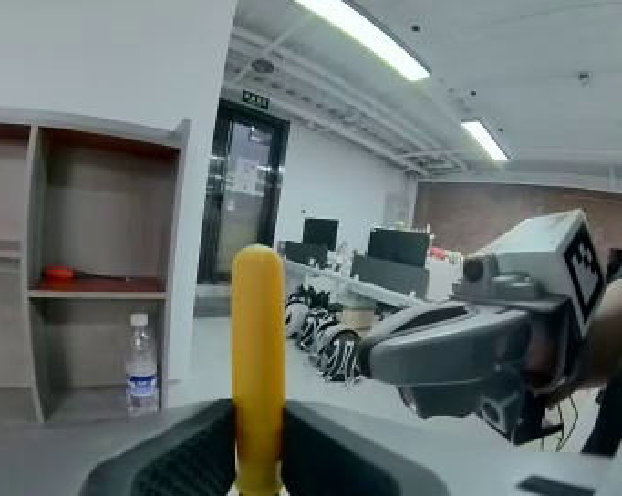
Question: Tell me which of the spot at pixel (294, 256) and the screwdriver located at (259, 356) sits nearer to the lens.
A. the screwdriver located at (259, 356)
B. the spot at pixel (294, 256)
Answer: A.

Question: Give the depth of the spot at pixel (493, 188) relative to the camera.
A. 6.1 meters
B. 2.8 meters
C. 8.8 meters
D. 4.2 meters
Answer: D.

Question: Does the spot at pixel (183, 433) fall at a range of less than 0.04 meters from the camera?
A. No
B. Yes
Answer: A.

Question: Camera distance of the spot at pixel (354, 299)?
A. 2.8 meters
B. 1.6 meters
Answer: A.

